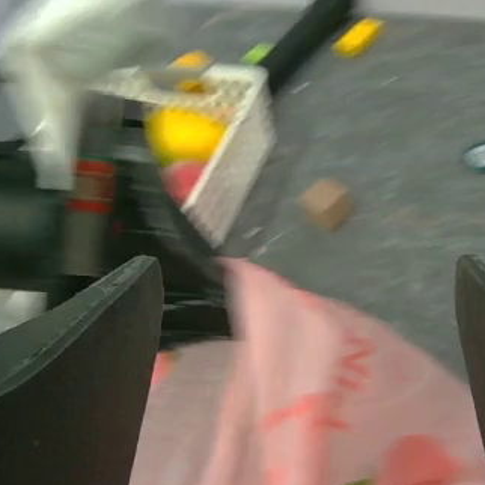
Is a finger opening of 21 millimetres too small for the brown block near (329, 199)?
yes

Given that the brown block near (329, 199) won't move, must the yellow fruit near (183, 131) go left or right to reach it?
right

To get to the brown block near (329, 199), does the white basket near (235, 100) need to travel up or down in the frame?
down

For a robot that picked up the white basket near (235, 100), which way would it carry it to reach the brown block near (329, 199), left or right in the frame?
right

